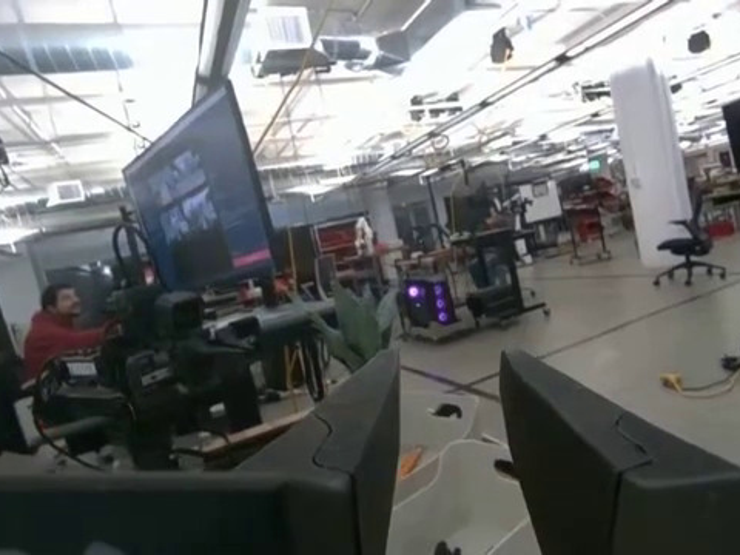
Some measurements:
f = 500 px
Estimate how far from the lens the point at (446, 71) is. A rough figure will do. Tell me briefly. Around 5.6 m.
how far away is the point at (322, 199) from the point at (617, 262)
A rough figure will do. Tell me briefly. Somewhere around 3.7 m.
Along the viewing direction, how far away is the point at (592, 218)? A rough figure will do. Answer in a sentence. That's 6.1 m.
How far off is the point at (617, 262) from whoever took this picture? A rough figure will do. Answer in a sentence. I'd estimate 6.1 m.
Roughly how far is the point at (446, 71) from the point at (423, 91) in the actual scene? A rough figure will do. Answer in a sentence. It's about 0.4 m.
